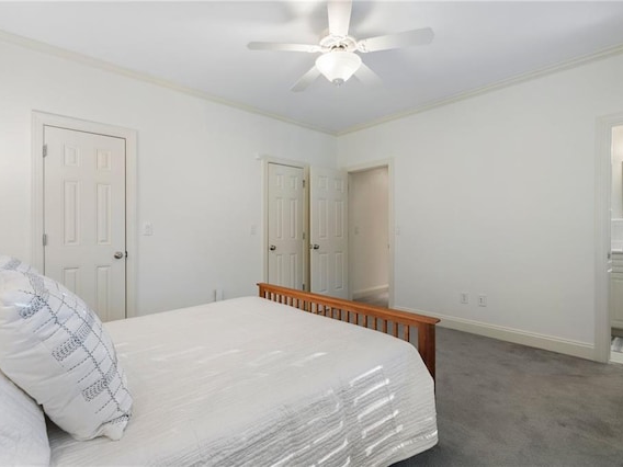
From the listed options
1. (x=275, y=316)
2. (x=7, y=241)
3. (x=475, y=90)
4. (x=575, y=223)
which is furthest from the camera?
(x=475, y=90)

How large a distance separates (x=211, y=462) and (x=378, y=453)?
738 millimetres

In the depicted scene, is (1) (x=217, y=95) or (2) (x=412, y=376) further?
(1) (x=217, y=95)

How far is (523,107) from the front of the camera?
10.3 feet

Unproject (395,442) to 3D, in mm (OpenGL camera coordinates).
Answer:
(352, -876, -1372)

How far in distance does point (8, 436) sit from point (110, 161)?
269 cm

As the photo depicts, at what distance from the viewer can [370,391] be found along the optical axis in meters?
1.31

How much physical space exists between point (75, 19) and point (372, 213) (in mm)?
4543

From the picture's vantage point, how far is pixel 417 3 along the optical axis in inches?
83.3

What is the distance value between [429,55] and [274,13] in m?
1.34

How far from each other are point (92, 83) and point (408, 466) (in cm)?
357

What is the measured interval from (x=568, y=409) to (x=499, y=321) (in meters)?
1.34

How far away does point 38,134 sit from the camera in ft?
8.39

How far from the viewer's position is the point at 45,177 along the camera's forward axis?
260cm

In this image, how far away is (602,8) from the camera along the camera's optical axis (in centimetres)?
217

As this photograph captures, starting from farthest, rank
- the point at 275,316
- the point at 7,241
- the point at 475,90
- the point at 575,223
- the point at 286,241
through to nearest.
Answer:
the point at 286,241, the point at 475,90, the point at 575,223, the point at 7,241, the point at 275,316

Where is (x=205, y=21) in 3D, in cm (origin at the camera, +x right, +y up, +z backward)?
(-74, 149, -230)

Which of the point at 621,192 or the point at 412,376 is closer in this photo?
the point at 412,376

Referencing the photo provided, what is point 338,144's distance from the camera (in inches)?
194

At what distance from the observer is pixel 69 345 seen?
2.82 feet

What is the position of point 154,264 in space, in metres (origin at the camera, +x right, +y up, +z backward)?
(-1.51, -0.30, -3.16)

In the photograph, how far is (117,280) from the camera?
296 cm

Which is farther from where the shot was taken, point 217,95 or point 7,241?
point 217,95
